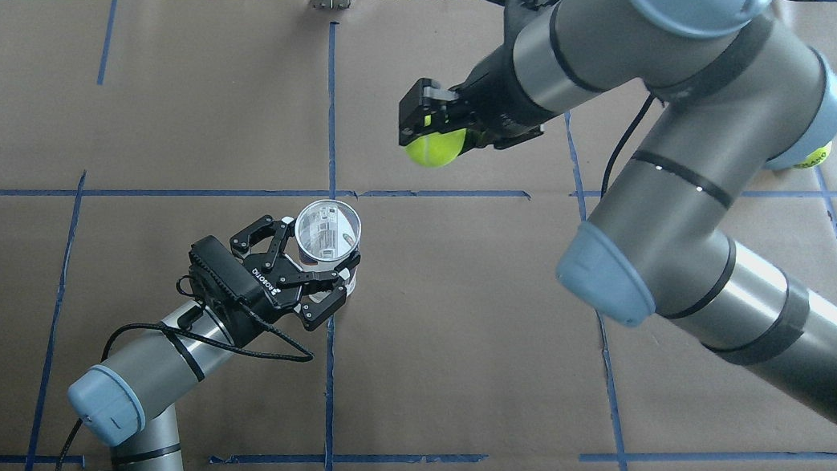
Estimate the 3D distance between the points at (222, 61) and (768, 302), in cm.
87.0
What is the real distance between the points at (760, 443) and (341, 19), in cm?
93.1
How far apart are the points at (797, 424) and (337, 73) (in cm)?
87.2
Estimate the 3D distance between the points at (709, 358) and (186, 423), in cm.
74.7
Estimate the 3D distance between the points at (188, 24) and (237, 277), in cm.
69.1
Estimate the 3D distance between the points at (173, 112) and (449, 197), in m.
0.482
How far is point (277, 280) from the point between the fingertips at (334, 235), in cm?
9.5
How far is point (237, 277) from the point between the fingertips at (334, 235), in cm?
17.7
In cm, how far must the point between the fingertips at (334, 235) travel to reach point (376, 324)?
20.4
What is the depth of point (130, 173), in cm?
90.3
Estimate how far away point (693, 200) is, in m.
0.377
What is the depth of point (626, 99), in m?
0.969
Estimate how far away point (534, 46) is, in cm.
41.7
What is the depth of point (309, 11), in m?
1.024
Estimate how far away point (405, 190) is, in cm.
89.8
